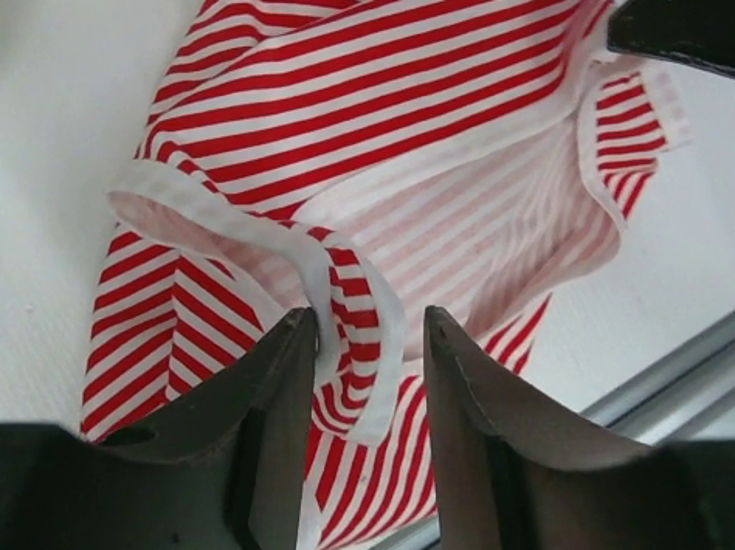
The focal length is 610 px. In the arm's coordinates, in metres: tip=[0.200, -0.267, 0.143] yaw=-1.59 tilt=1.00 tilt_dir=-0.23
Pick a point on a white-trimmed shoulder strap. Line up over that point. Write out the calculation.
White-trimmed shoulder strap: pixel (355, 340)
Spot straight below the gripper: (365, 323)
Error right in the picture ~ -0.002 m
Error up in the picture ~ -0.005 m
Picture right, in the arm's axes = (cos(yaw), sin(yaw)) = (cos(-1.59), sin(-1.59)) = (-0.019, -1.000)
Picture up, in the arm's axes = (-sin(yaw), cos(yaw)) = (1.000, -0.019)
Move = error right * picture right + error up * picture up = -0.002 * (-0.019, -1.000) + (-0.005) * (1.000, -0.019) = (-0.005, 0.002) m
Target = tip + move = (0.200, -0.267) + (-0.005, 0.002) = (0.195, -0.265) m
Distance to move = sqrt((-0.005)**2 + 0.002**2) = 0.005 m
Lined up to begin with (within 0.02 m)? 0.005 < 0.02, so yes
